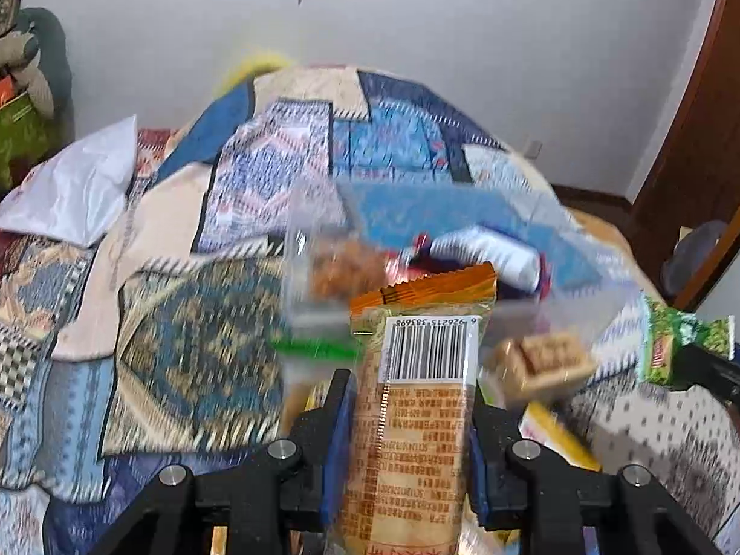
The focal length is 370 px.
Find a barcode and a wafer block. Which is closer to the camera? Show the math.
Barcode: pixel (428, 350), depth ≈ 10.1 cm
Wafer block: pixel (545, 366), depth ≈ 22.9 cm
Depths: 10.1 < 22.9
Closer to the camera: barcode
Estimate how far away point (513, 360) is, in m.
0.229
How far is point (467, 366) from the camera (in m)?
0.096
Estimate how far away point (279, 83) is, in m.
0.563
